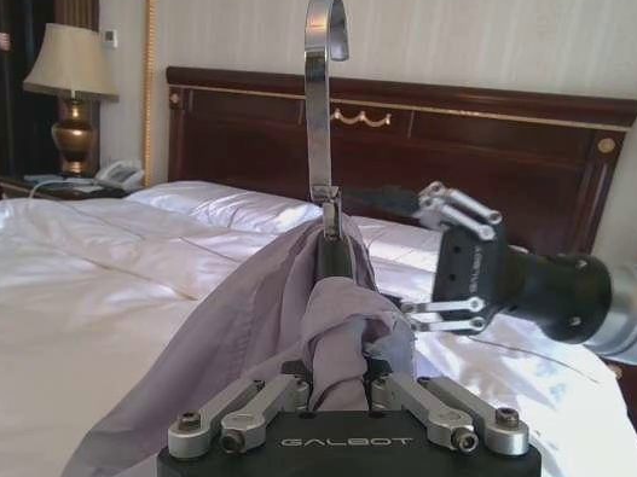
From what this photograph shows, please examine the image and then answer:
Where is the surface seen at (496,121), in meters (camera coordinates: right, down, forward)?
(0.630, -0.415, 1.723)

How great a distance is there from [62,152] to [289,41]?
133.9 cm

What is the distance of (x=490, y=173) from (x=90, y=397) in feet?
4.99

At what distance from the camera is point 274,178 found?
2186 mm

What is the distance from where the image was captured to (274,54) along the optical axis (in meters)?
2.14

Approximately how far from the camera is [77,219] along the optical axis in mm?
1429

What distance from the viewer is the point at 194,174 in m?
2.40

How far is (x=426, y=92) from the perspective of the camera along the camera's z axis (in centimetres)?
181.5

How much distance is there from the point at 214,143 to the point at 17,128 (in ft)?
6.35

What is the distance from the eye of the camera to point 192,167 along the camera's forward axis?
7.861 ft

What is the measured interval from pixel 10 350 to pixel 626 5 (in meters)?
1.92

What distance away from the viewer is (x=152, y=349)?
0.82 m

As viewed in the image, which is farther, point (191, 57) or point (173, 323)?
point (191, 57)

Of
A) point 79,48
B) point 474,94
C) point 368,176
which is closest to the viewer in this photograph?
point 474,94

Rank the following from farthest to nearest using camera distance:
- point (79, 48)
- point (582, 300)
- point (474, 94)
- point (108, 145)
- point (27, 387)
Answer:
point (108, 145)
point (79, 48)
point (474, 94)
point (27, 387)
point (582, 300)

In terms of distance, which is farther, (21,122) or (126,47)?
(21,122)

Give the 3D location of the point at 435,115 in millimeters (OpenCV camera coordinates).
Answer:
(438, -460, 1815)

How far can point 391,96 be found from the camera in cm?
187.8

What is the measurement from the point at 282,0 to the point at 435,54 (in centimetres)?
72.6

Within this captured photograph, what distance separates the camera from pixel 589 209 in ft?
5.34

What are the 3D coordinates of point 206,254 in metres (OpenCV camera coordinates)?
(-0.290, 0.041, 1.223)

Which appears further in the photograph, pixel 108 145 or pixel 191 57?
pixel 108 145

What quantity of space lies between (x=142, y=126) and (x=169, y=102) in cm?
32.4
